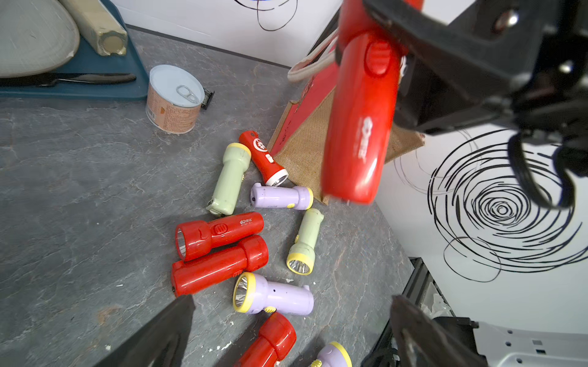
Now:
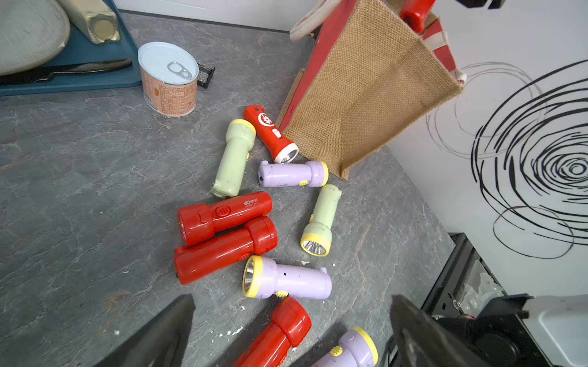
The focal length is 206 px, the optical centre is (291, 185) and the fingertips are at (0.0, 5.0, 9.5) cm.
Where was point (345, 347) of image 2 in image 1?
[324, 360]
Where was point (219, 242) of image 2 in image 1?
[214, 259]
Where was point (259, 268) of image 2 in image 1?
[253, 284]
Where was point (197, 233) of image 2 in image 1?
[196, 249]
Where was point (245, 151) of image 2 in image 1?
[241, 173]
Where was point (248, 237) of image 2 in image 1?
[242, 255]
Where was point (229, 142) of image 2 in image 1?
[227, 163]
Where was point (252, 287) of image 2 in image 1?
[245, 302]
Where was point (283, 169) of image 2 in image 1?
[274, 192]
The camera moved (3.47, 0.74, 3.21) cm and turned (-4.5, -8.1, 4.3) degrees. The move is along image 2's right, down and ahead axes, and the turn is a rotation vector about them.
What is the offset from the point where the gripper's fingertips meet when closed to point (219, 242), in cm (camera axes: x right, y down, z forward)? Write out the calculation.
In image 1: (214, 259)
Lens distortion: small
With the camera's turn undone = (214, 259) rotated by (4.5, 8.1, -4.3) degrees = (252, 243)
Shift in x = 252 − 219 = 33 px
Pixels from centre = 252 − 291 = -39 px
Depth = (focal length × move right − pixels from centre × move ahead) ÷ shift = (206 × 3.47 − (-39) × 3.21) ÷ 33 = (714.82 − (-125.19)) ÷ 33 = 840.01 ÷ 33 = 25.5 cm
Right of the camera ≈ -9.0 cm
Down from the camera ≈ 6.7 cm
Offset = (right, down, depth) − fingertips = (-9.0, 6.7, 25.5) − (0.0, 5.0, 9.5) = (-9.0, 1.7, 16.0) cm
Would closing now pinch that exact spot? no
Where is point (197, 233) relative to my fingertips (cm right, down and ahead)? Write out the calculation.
In image 1: (196, 249)
Lens distortion: small
With the camera's turn undone = (196, 249) rotated by (4.5, 8.1, -4.3) degrees = (235, 234)
Shift in x = 235 − 197 = 38 px
Pixels from centre = 235 − 291 = -56 px
Depth = (focal length × move right − pixels from centre × move ahead) ÷ shift = (206 × 3.47 − (-56) × 3.21) ÷ 38 = (714.82 − (-179.76)) ÷ 38 = 894.58 ÷ 38 = 23.5 cm
Right of the camera ≈ -10.8 cm
Down from the camera ≈ 5.1 cm
Offset = (right, down, depth) − fingertips = (-10.8, 5.1, 23.5) − (0.0, 5.0, 9.5) = (-10.8, 0.1, 14.0) cm
Would closing now pinch that exact spot? no
